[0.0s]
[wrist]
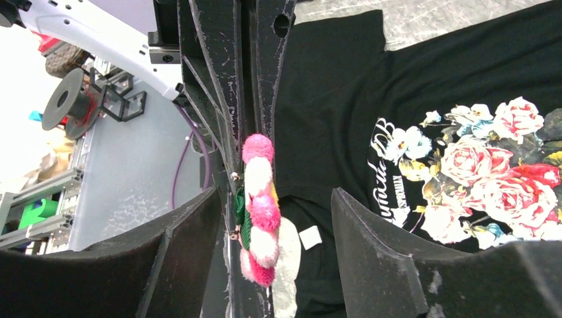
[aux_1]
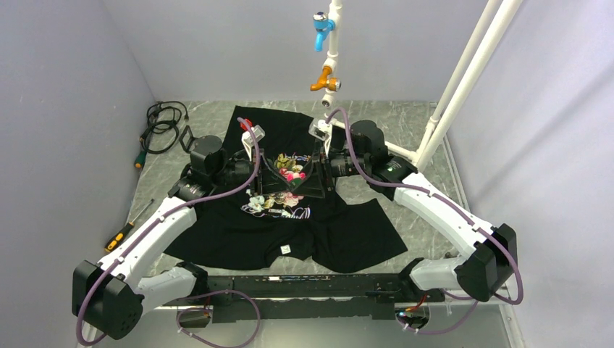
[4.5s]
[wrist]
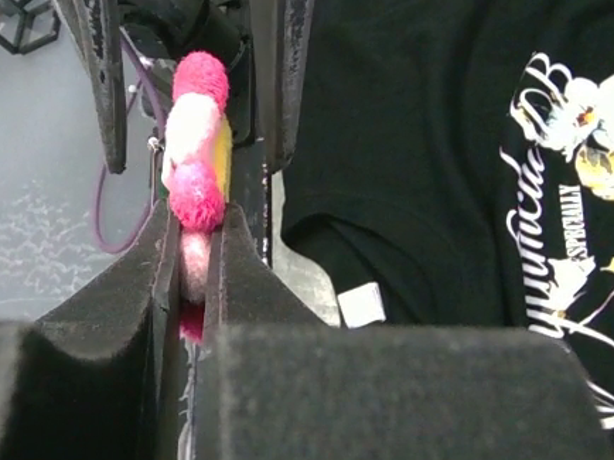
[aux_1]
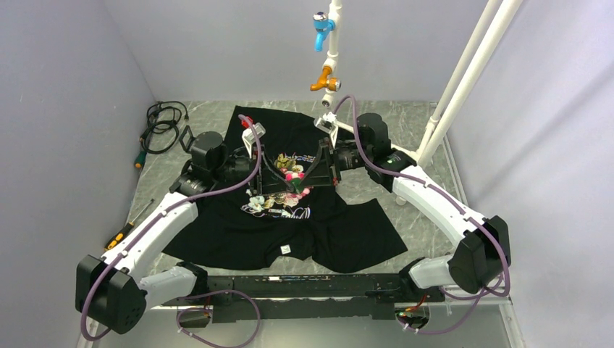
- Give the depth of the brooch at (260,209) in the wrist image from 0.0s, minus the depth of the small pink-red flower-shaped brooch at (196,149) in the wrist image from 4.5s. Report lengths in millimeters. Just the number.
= -45
